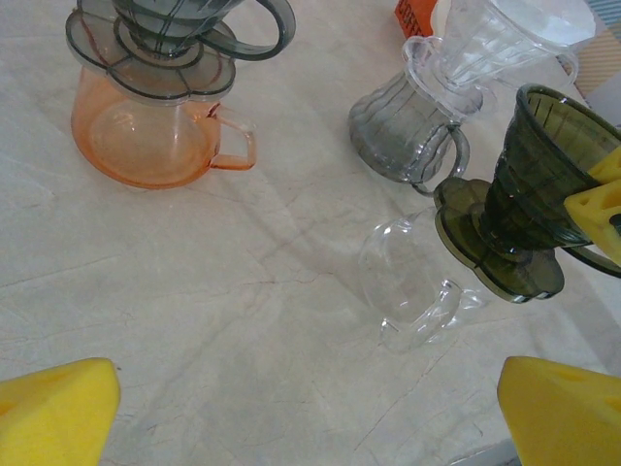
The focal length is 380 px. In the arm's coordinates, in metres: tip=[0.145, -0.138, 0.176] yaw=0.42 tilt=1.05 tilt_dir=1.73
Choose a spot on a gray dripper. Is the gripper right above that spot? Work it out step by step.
Gray dripper: at (175, 44)
Spot straight below the gripper: (193, 426)
Error right in the picture ≈ -0.054 m
Error up in the picture ≈ 0.178 m
Picture right, in the arm's axes = (cos(yaw), sin(yaw)) = (cos(0.42), sin(0.42)) = (0.913, 0.408)
Picture up, in the arm's axes = (-sin(yaw), cos(yaw)) = (-0.408, 0.913)
Move = error right × picture right + error up × picture up = -0.054 × (0.913, 0.408) + 0.178 × (-0.408, 0.913) = (-0.122, 0.140) m
Target = tip + move = (0.145, -0.138) + (-0.122, 0.140) = (0.023, 0.002) m
Length of the move = √((-0.122)² + 0.140²) = 0.186 m
Lined up (within 0.02 m)? 0.186 ≥ 0.02, so no
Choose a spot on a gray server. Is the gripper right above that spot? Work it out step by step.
Gray server: at (393, 126)
Spot straight below the gripper: (193, 426)
Error right in the picture ≈ 0.132 m
Error up in the picture ≈ 0.239 m
Picture right, in the arm's axes = (cos(yaw), sin(yaw)) = (cos(0.42), sin(0.42)) = (0.913, 0.408)
Picture up, in the arm's axes = (-sin(yaw), cos(yaw)) = (-0.408, 0.913)
Move = error right × picture right + error up × picture up = 0.132 × (0.913, 0.408) + 0.239 × (-0.408, 0.913) = (0.023, 0.272) m
Target = tip + move = (0.145, -0.138) + (0.023, 0.272) = (0.168, 0.134) m
Length of the move = √(0.023² + 0.272²) = 0.273 m
Lined up (within 0.02 m)? 0.273 ≥ 0.02, so no
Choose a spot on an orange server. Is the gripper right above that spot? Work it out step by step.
Orange server: at (146, 136)
Spot straight below the gripper: (193, 426)
Error right in the picture ≈ -0.066 m
Error up in the picture ≈ 0.200 m
Picture right, in the arm's axes = (cos(yaw), sin(yaw)) = (cos(0.42), sin(0.42)) = (0.913, 0.408)
Picture up, in the arm's axes = (-sin(yaw), cos(yaw)) = (-0.408, 0.913)
Move = error right × picture right + error up × picture up = -0.066 × (0.913, 0.408) + 0.200 × (-0.408, 0.913) = (-0.142, 0.156) m
Target = tip + move = (0.145, -0.138) + (-0.142, 0.156) = (0.003, 0.018) m
Length of the move = √((-0.142)² + 0.156²) = 0.211 m
Lined up (within 0.02 m)? 0.211 ≥ 0.02, so no
